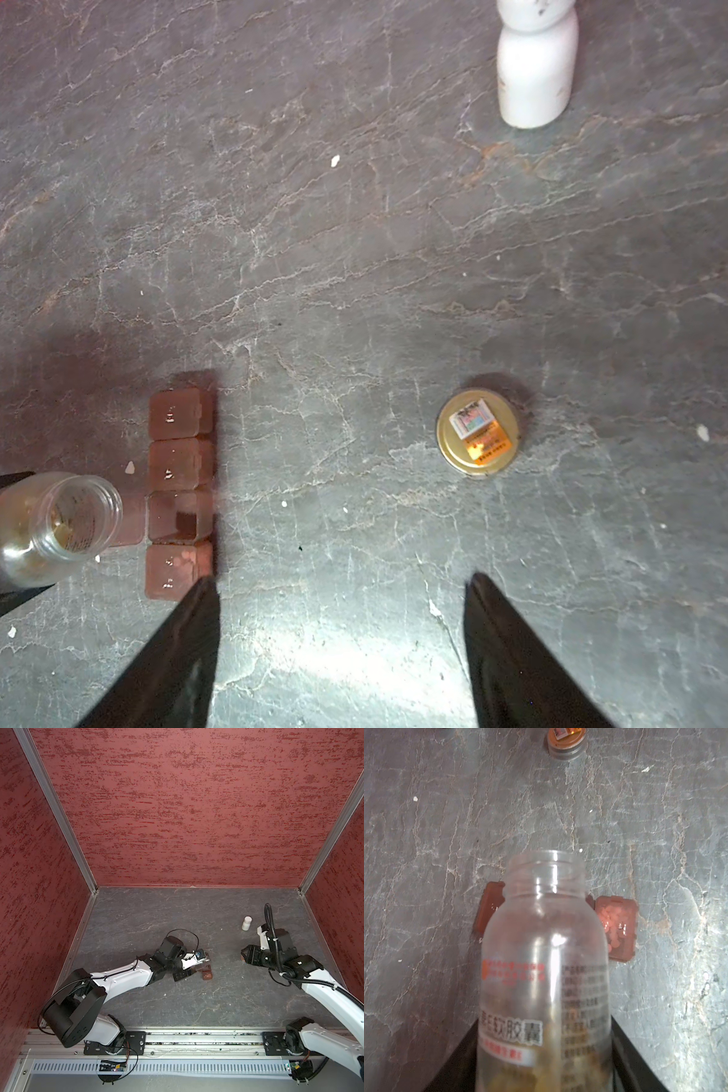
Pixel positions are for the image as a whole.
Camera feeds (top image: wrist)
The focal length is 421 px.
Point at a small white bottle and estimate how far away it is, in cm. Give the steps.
Pixel: (537, 70)
Opposite edges: (496, 65), (574, 65)
Apparent size = 574 - 496 = 78 px
Actual size: about 3.4 cm
Depth = focal length * actual size / apparent size = 421 * 3.4 / 78 = 18.4 cm
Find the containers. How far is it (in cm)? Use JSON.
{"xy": [180, 501], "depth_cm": 24.9}
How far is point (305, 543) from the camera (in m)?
0.239
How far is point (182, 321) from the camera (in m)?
0.300
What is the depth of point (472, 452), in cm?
19.8
